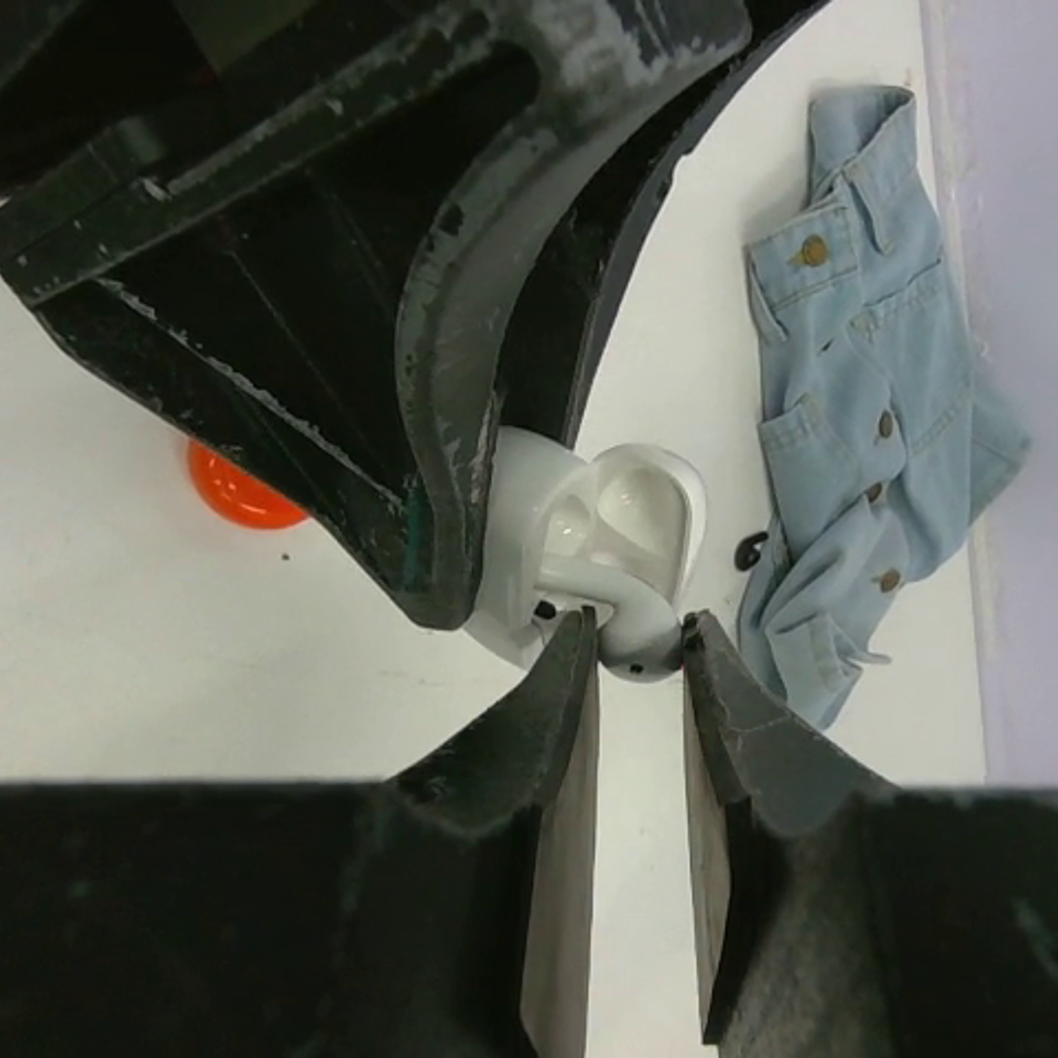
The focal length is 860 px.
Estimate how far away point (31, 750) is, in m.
0.26
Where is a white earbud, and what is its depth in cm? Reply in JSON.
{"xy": [642, 640], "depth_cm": 13.9}
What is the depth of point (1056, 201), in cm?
61.9
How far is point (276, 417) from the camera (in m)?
0.13
